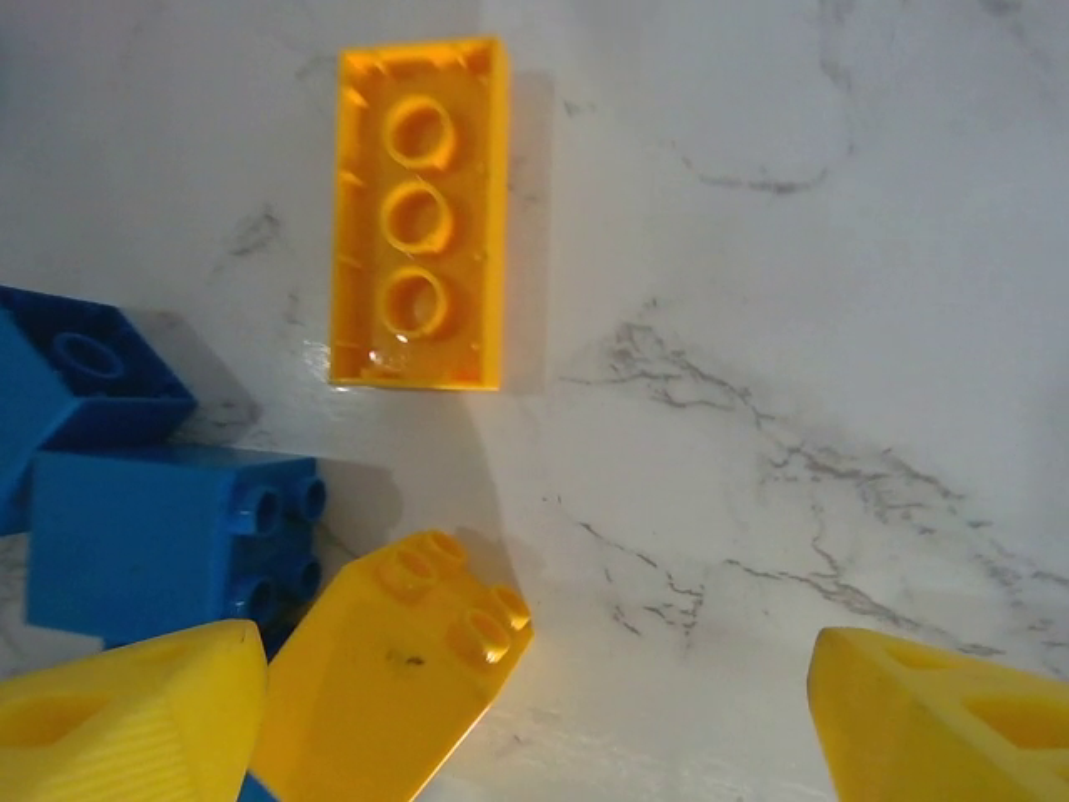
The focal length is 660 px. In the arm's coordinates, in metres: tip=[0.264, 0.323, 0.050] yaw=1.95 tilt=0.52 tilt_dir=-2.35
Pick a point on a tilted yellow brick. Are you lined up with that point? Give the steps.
Tilted yellow brick: pixel (401, 685)
Going straight down, the gripper lands at: (580, 601)
Gap right in the image ≈ -0.022 m
Gap up in the image ≈ -0.007 m
Image right, in the arm's axes = (cos(yaw), sin(yaw)) = (cos(1.95), sin(1.95)) = (-0.370, 0.929)
Image up, in the arm's axes = (-sin(yaw), cos(yaw)) = (-0.929, -0.370)
Move = gap right × image right + gap up × image up = -0.022 × (-0.370, 0.929) + (-0.007) × (-0.929, -0.370) = (0.015, -0.018) m
Target = tip + move = (0.264, 0.323) + (0.015, -0.018) = (0.279, 0.305) m
Length of the move = √(0.015² + (-0.018)²) = 0.023 m
Lined up (within 0.02 m)? 0.023 ≥ 0.02, so no
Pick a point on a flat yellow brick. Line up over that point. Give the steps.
Flat yellow brick: pixel (418, 209)
Going straight down, the gripper lands at: (580, 601)
Gap right in the image ≈ -0.028 m
Gap up in the image ≈ 0.075 m
Image right, in the arm's axes = (cos(yaw), sin(yaw)) = (cos(1.95), sin(1.95)) = (-0.370, 0.929)
Image up, in the arm's axes = (-sin(yaw), cos(yaw)) = (-0.929, -0.370)
Move = gap right × image right + gap up × image up = -0.028 × (-0.370, 0.929) + 0.075 × (-0.929, -0.370) = (-0.059, -0.054) m
Target = tip + move = (0.264, 0.323) + (-0.059, -0.054) = (0.205, 0.269) m
Length of the move = √((-0.059)² + (-0.054)²) = 0.080 m
Already lined up (within 0.02 m)? 0.080 ≥ 0.02, so no
